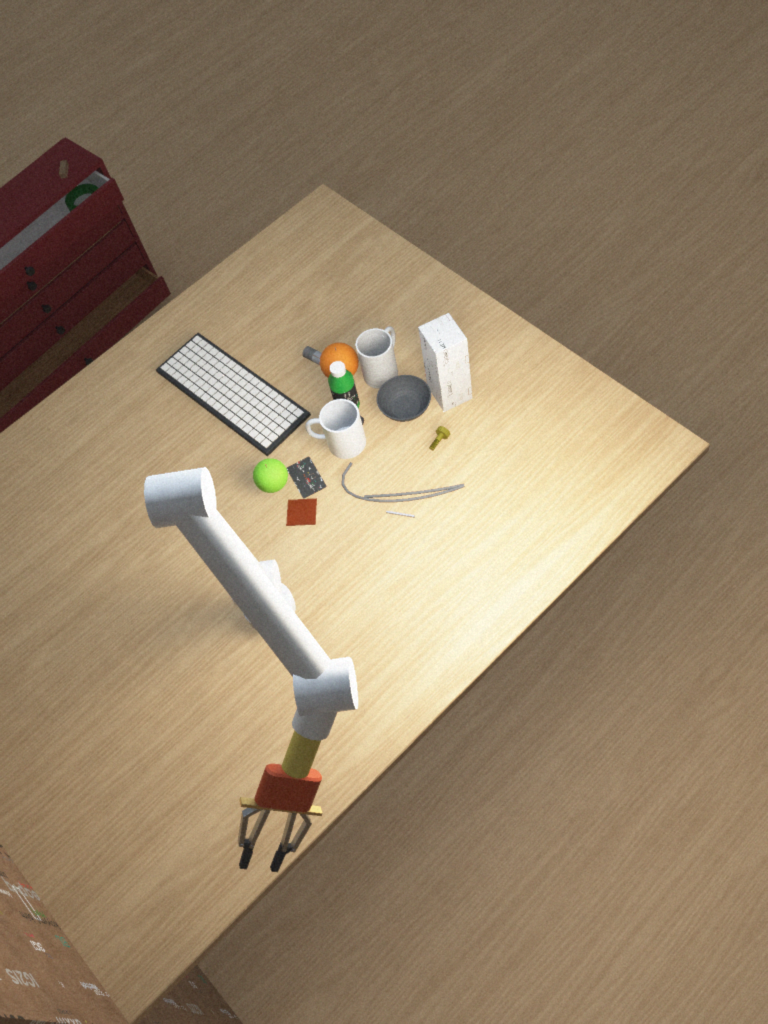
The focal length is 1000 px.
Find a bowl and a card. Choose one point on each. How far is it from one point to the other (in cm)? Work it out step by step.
Bowl: pixel (404, 398), depth ≈ 207.9 cm
Card: pixel (306, 477), depth ≈ 202.0 cm
Gap across the image ≈ 26.0 cm
Depth gap = 207.9 - 202.0 = 5.9 cm
Straight-line distance = √(gap across the image² + depth gap²) = √(26.0² + 5.9²) = 26.7 cm
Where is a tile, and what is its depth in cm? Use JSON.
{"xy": [301, 512], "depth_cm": 197.9}
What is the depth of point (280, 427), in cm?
206.8
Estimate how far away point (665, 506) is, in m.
2.78
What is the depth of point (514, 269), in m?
3.27
